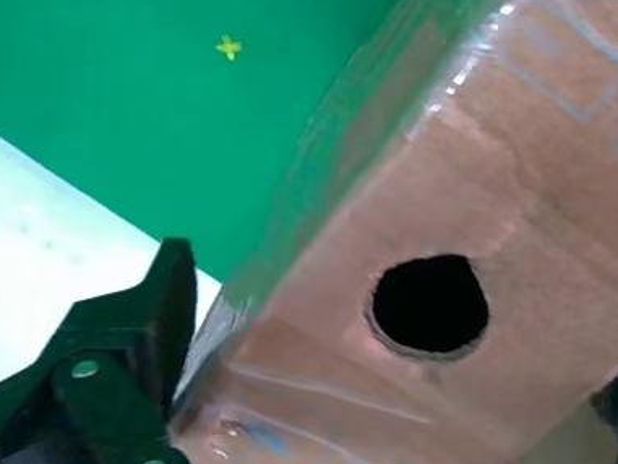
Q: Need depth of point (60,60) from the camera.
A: About 398 millimetres from the camera.
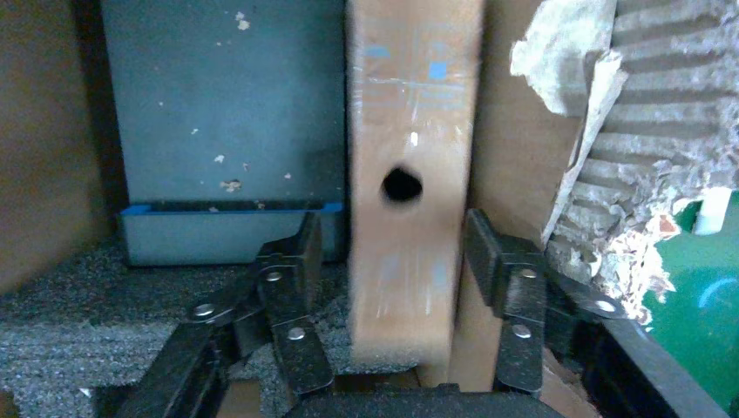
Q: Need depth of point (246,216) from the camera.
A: About 257 millimetres from the camera.
